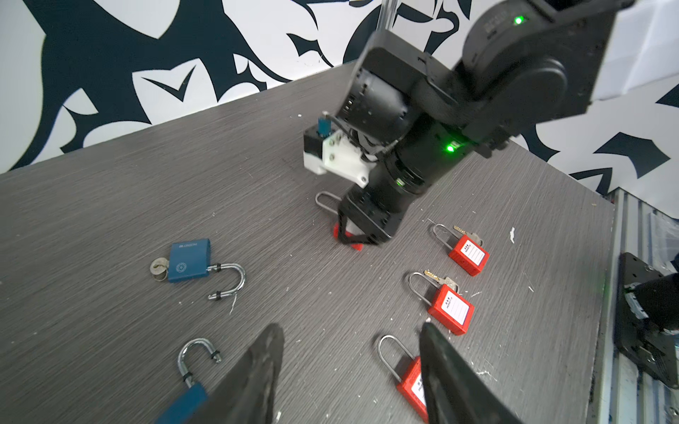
Question: In the camera view, which side of the white label @ column 453, row 306, left or right, faces toward the gripper?
Answer: Left.

Question: From the middle of the image, which direction, left or right, should a sideways sweep go so that it reaches the border having never met the red padlock @ column 468, row 253?
Answer: Left.

Question: To close the sideways distance to the red padlock @ column 468, row 253, should the arm shift right or left as seen by the wrist camera?
Answer: Right.

Question: From the viewpoint of someone looking out from the camera, is the white label @ column 453, row 306 on their left or right?
Answer: Right.

